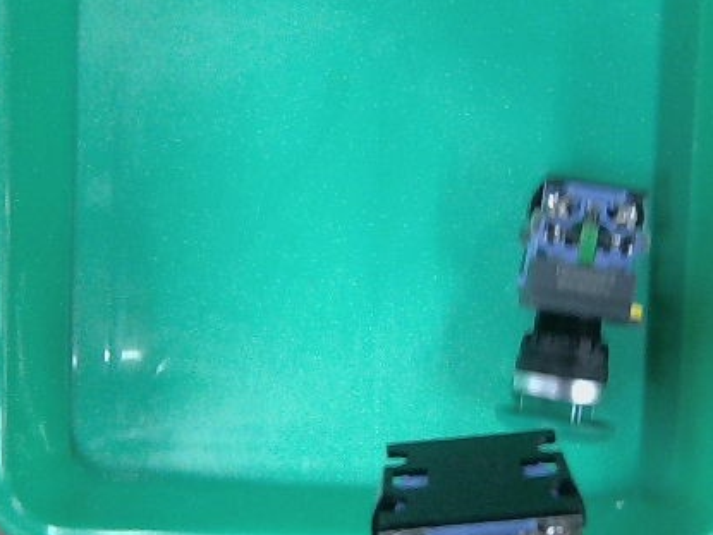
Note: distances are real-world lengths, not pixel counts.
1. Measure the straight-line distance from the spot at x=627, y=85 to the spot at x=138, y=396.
Approx. 19.7 cm.
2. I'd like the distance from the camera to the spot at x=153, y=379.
Approx. 27.8 cm.
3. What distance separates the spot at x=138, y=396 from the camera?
Approx. 27.8 cm.
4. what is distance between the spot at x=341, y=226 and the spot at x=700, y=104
Approx. 12.7 cm.
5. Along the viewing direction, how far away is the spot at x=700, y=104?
Approx. 26.2 cm.
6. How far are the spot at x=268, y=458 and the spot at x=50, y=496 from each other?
Approx. 7.3 cm.
